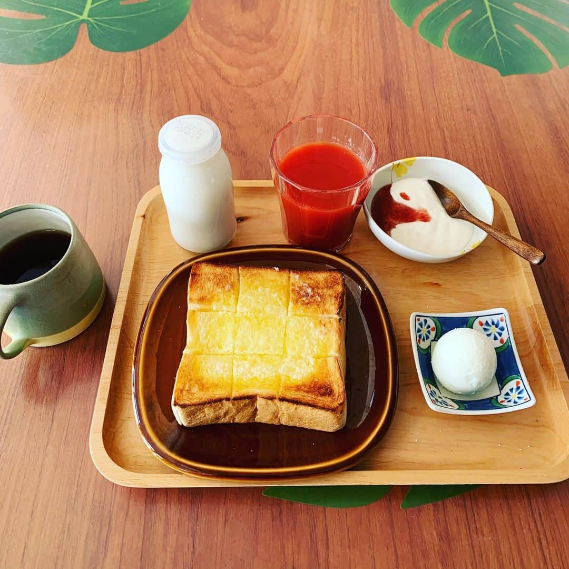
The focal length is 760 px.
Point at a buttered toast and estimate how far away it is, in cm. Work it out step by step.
Position in the image: (264, 347)
Opposite edges: (178, 368), (344, 331)
Size in pixels = √((344 - 178)² + (368 - 331)²) = 170 px
Real size ≈ 12.2 cm
Depth = focal length · real size / size in pixels = 760 · 12.2 / 170 = 54.5 cm
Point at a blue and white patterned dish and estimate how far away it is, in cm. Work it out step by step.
Position in the image: (506, 373)
Opposite edges: (410, 319), (531, 406)
Size in pixels = √((531 - 410)² + (406 - 319)²) = 149 px
Real size ≈ 11.0 cm
Depth = focal length · real size / size in pixels = 760 · 11.0 / 149 = 56.1 cm
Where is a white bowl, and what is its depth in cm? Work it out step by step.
Position in the image: (449, 179)
Opposite edges: (368, 196), (493, 205)
Size in pixels = √((493 - 368)² + (205 - 196)²) = 125 px
Real size ≈ 10.7 cm
Depth = focal length · real size / size in pixels = 760 · 10.7 / 125 = 65.1 cm
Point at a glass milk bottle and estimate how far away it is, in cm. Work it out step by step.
Position in the image: (197, 184)
Opposite edges: (185, 115), (207, 251)
Size in pixels = √((207 - 185)² + (251 - 115)²) = 138 px
Real size ≈ 10.3 cm
Depth = focal length · real size / size in pixels = 760 · 10.3 / 138 = 56.7 cm
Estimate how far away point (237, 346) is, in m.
0.551
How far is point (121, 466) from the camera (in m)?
0.536
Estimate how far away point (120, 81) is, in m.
0.758
